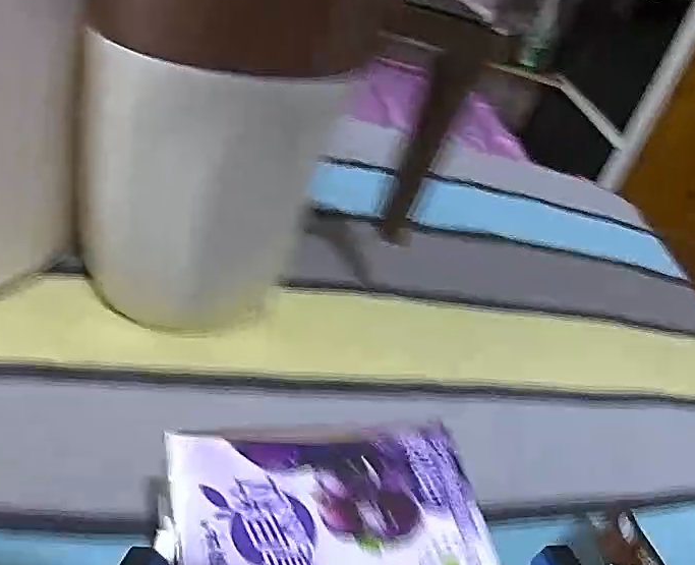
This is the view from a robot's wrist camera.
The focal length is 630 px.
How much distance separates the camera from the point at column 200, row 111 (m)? 0.153
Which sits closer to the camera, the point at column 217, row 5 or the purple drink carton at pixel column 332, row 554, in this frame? purple drink carton at pixel column 332, row 554
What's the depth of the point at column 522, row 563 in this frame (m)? 0.173
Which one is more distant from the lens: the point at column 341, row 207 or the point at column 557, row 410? point at column 341, row 207
